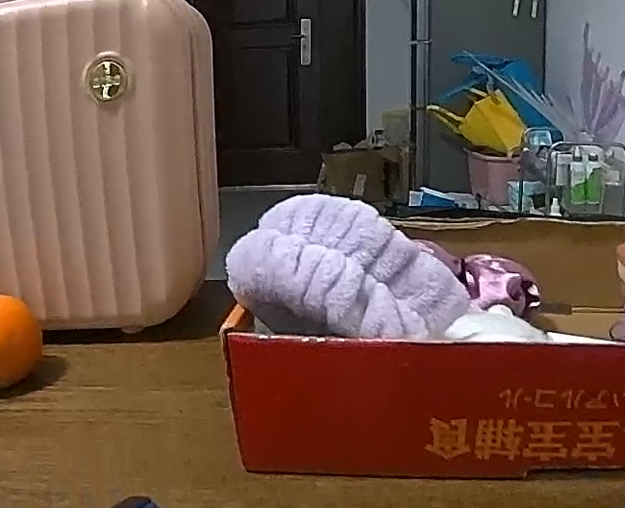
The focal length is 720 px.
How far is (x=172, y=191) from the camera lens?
468 millimetres

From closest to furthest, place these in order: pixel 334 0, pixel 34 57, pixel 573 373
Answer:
pixel 573 373, pixel 34 57, pixel 334 0

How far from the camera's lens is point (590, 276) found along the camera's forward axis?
0.501 metres

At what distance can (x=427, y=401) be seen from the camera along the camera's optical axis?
30.1 cm

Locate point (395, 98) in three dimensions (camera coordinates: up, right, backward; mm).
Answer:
(1056, 546, -4779)

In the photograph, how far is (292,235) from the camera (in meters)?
0.321

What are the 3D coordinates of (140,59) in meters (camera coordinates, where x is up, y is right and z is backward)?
(0.123, -0.109, -0.435)

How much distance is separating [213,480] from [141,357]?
0.529 ft

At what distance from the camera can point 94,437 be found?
36.8 centimetres

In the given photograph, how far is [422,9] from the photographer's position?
9.516ft

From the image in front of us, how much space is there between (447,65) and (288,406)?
2.797 m

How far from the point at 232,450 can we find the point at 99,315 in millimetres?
180

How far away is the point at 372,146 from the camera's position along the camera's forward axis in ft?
14.404

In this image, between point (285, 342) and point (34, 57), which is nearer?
point (285, 342)

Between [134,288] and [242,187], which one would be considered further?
[242,187]

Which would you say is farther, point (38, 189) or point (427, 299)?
point (38, 189)

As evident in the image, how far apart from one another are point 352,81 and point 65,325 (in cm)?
445.3

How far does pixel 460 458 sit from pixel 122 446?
173 mm

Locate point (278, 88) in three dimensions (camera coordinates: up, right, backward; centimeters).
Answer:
(111.3, -24.2, -478.0)

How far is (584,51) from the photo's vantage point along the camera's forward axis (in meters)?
2.386

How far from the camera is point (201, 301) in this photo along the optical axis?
0.565 meters

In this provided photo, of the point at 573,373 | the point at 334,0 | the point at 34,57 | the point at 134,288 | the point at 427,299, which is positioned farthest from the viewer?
the point at 334,0

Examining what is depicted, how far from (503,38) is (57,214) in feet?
9.128
